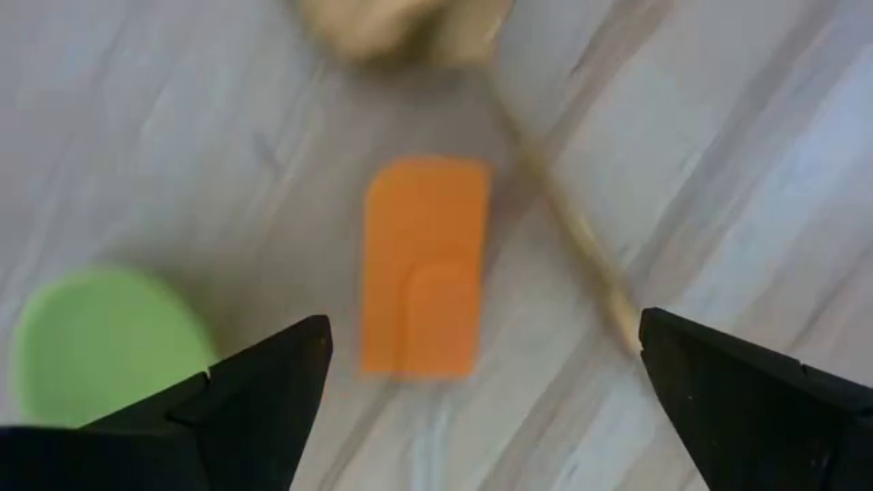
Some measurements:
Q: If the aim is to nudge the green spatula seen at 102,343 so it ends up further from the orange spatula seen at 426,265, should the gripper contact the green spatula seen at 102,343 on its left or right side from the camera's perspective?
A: Right.
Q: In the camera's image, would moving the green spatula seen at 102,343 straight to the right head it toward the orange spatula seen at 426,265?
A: Yes.
